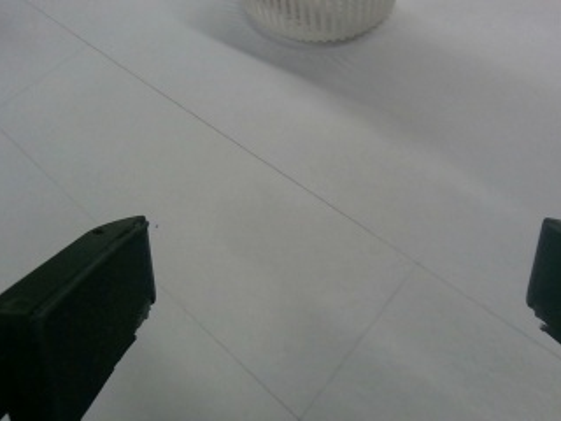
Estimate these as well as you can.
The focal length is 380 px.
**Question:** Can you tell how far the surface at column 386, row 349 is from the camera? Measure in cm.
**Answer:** 17.0

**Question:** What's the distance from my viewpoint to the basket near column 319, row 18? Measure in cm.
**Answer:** 25.6

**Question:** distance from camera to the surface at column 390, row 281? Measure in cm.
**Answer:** 18.4

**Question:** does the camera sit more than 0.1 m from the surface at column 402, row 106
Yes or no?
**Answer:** Yes.

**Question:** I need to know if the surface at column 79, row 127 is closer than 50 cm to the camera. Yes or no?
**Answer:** Yes.

